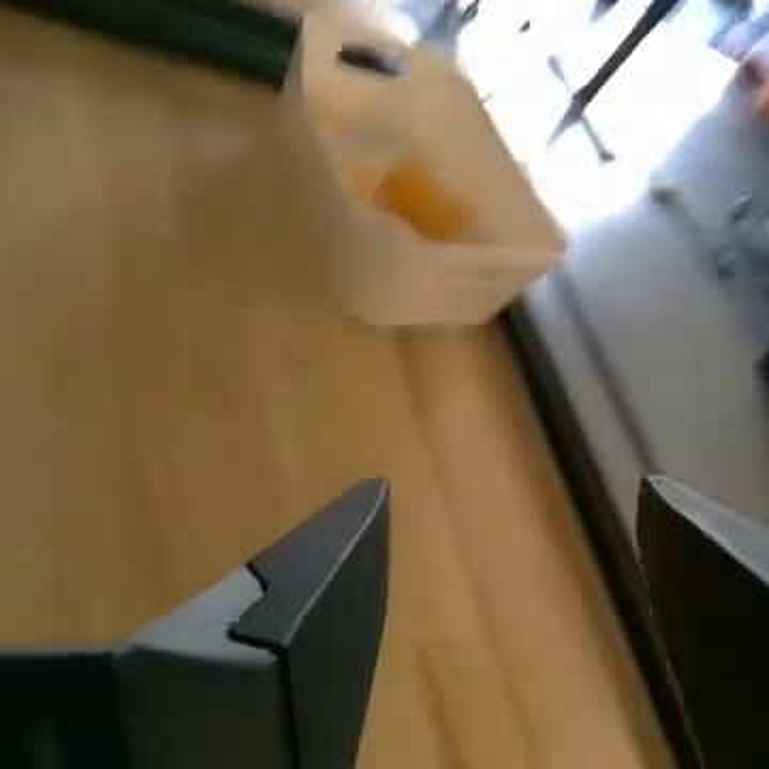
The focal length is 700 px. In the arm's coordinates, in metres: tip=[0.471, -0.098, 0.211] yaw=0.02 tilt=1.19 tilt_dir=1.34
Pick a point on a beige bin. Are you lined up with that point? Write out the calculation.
Beige bin: pixel (413, 280)
Going straight down, the gripper lands: below the picture
Gap right in the picture ≈ 0.050 m
Gap up in the picture ≈ 0.253 m
Picture right, in the arm's axes = (cos(yaw), sin(yaw)) = (cos(0.02), sin(0.02)) = (1.000, 0.020)
Picture up, in the arm's axes = (-sin(yaw), cos(yaw)) = (-0.020, 1.000)
Move = gap right × picture right + gap up × picture up = 0.050 × (1.000, 0.020) + 0.253 × (-0.020, 1.000) = (0.045, 0.254) m
Target = tip + move = (0.471, -0.098) + (0.045, 0.254) = (0.516, 0.156) m
Distance to move = √(0.045² + 0.254²) = 0.258 m
Lined up (within 0.02 m)? 0.258 ≥ 0.02, so no
